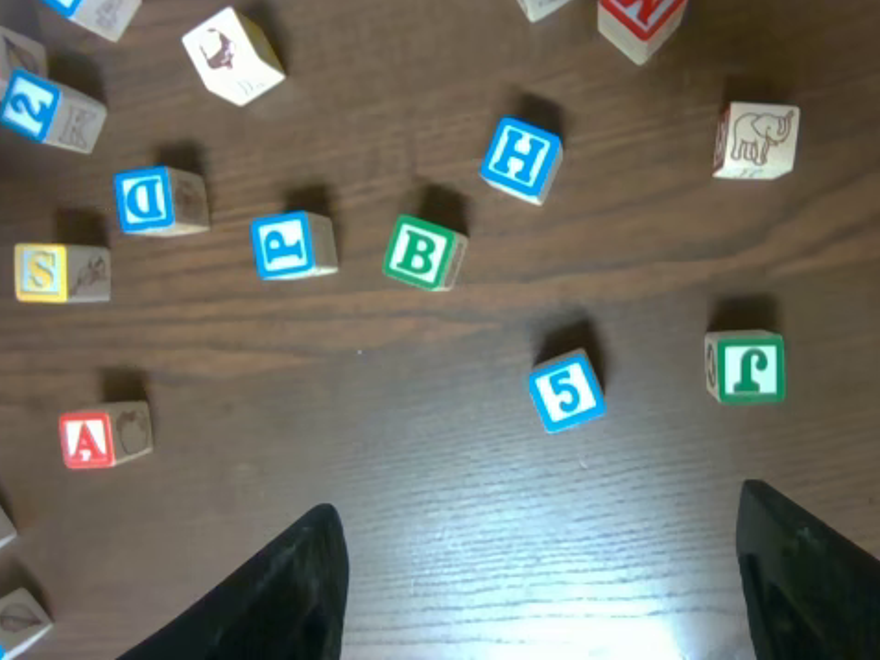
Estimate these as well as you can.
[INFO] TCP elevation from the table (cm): 22
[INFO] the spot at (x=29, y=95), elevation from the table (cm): 3
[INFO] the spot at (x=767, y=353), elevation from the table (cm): 3
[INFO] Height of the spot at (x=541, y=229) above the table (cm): 0
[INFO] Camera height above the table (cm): 31
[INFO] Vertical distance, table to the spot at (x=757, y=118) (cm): 3
